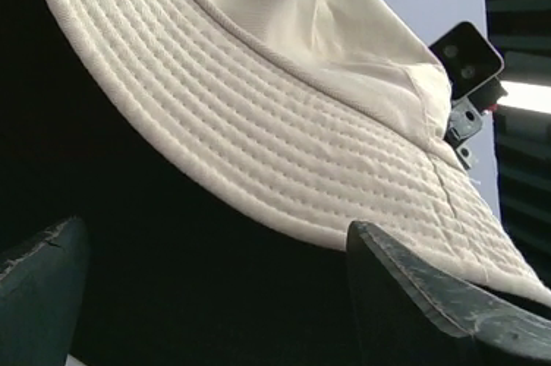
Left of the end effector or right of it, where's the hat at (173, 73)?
left

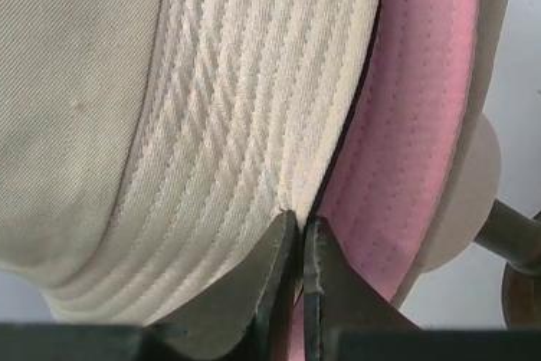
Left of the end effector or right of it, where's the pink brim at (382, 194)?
right

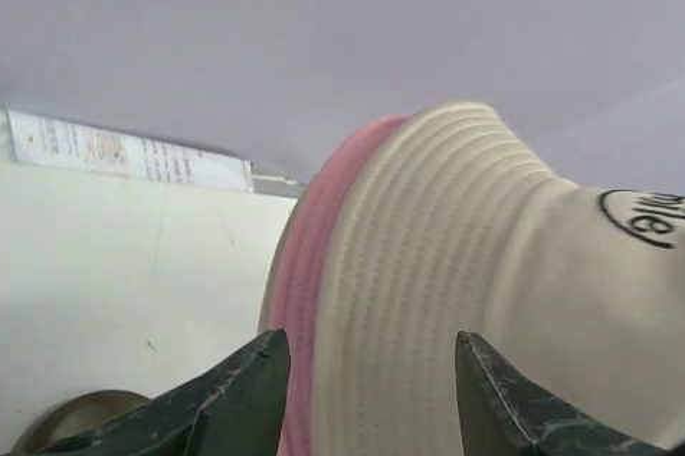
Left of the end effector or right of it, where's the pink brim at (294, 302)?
left

